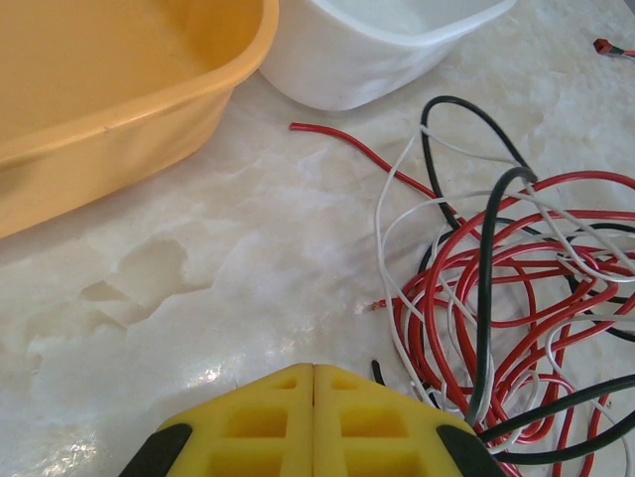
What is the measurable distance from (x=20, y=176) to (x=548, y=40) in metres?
0.410

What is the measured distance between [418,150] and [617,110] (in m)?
0.249

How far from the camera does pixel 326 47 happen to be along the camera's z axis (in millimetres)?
158

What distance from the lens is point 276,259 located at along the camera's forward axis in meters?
0.173

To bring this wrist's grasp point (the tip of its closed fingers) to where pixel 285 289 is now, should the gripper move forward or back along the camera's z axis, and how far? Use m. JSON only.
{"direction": "forward", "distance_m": 0.076}

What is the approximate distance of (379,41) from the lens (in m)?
0.150

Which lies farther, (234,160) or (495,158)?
(495,158)

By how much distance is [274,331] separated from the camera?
0.530 ft

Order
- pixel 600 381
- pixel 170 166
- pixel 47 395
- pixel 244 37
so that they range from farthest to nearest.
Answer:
pixel 600 381 → pixel 170 166 → pixel 244 37 → pixel 47 395

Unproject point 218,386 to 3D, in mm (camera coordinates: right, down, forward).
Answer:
(-35, 54, 146)

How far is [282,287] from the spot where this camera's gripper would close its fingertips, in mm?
78

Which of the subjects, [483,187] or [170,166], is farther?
[483,187]

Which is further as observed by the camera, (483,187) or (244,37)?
(483,187)

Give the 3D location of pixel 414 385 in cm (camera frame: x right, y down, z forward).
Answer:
(4.6, 6.3, 17.3)

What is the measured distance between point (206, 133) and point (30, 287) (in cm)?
8.5

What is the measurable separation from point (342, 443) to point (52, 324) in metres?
0.120

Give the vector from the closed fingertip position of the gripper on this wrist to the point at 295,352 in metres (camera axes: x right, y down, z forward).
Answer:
(-0.007, 0.011, 0.068)

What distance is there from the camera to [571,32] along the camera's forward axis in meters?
0.365

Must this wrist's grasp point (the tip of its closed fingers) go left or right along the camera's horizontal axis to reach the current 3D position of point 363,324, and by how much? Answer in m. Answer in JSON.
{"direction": "right", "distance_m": 0.023}

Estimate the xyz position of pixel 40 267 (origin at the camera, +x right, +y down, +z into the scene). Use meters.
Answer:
(-0.096, 0.009, 0.138)

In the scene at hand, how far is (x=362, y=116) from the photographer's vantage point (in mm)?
223

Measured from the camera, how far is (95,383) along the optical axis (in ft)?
0.434

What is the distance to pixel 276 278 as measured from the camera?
0.557ft

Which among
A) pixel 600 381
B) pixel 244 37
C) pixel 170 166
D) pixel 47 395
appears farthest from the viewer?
pixel 600 381

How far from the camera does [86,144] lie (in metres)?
0.099

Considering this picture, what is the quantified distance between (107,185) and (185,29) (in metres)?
0.093
